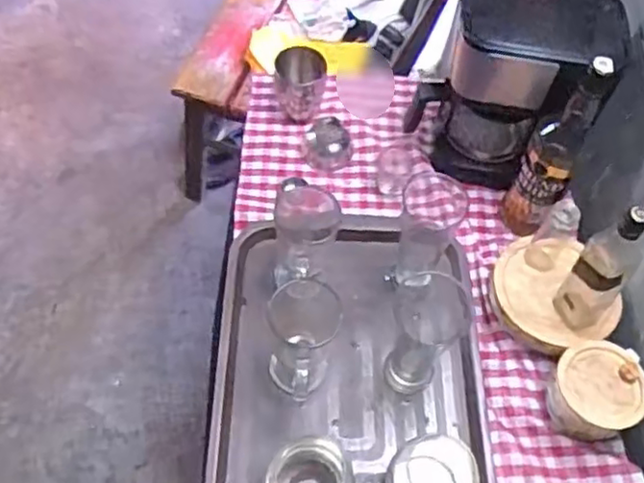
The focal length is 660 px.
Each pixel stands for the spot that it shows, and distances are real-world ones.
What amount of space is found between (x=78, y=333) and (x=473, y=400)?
1.02m

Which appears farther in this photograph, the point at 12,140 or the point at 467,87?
the point at 12,140

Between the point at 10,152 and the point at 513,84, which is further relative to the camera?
the point at 10,152

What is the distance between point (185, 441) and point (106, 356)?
0.26 m

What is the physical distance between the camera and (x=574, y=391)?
703 millimetres

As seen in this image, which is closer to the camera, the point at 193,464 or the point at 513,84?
the point at 513,84

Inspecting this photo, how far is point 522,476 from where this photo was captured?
0.71m

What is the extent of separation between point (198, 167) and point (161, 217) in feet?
0.51

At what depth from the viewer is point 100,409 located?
1.41 meters

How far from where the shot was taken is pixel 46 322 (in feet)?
4.93

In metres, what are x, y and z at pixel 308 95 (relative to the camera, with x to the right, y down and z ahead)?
(-0.019, -0.210, 0.939)

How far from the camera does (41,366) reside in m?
1.45

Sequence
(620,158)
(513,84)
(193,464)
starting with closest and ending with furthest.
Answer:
(513,84) < (620,158) < (193,464)

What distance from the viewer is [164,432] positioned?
137.7 cm

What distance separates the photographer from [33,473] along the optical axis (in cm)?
134.3

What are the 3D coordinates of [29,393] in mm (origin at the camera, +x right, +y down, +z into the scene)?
(-601, 311, 1421)

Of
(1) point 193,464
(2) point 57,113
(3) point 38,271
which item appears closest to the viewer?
(1) point 193,464

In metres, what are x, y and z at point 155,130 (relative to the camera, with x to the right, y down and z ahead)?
(-0.437, -0.295, 1.760)

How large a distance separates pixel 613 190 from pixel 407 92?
1.079 ft

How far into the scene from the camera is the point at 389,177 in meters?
0.91

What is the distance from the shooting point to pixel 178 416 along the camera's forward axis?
1.39 meters

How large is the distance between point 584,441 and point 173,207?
3.967ft

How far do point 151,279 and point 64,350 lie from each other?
231 mm
